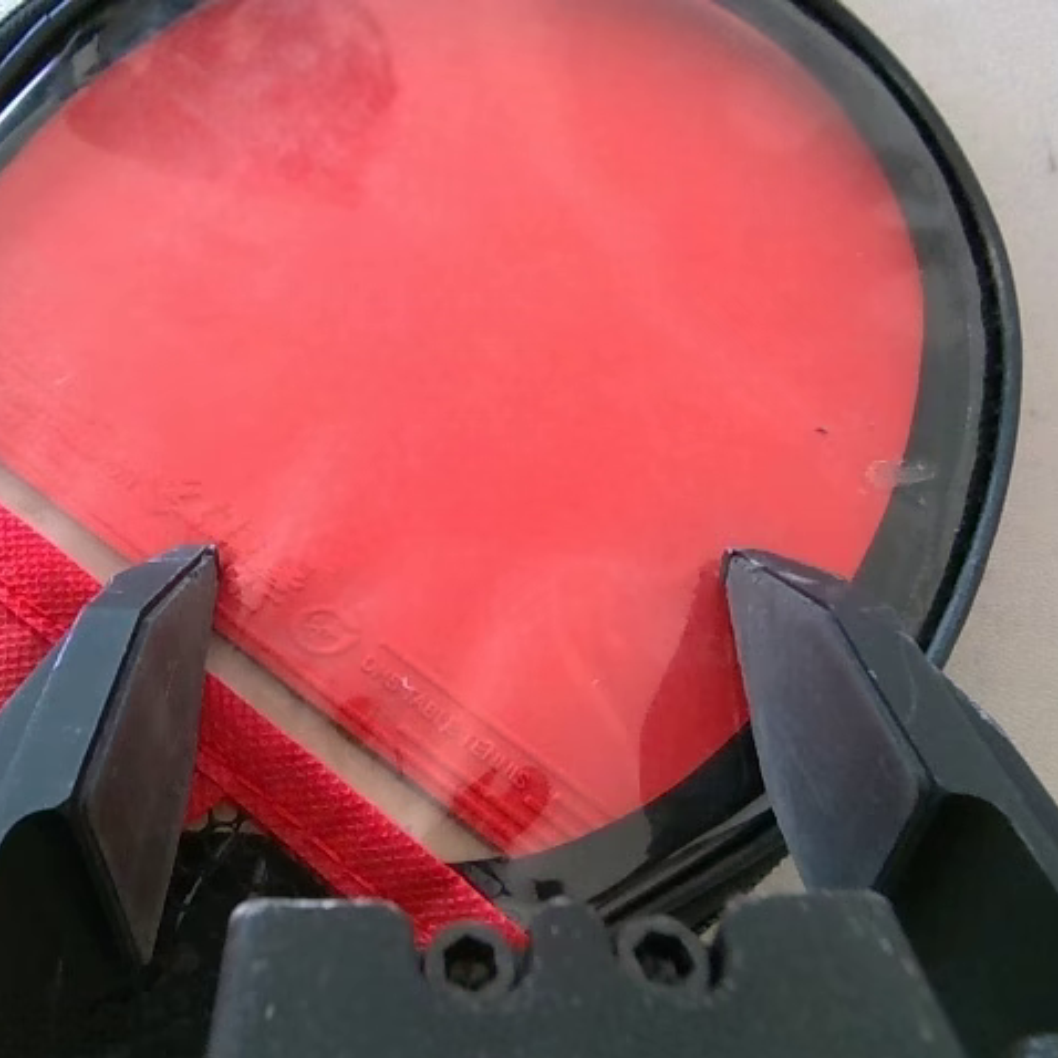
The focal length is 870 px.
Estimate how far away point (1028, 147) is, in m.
0.169
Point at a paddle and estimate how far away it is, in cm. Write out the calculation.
Location: (459, 357)
Opposite edges: (130, 55), (764, 545)
Apparent size = √((764 - 130)² + (545 - 55)²) = 801 px
Real size ≈ 13.8 cm
Depth = focal length × real size / apparent size = 870 × 13.8 / 801 = 15.0 cm
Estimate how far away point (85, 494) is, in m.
0.136
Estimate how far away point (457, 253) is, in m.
0.147
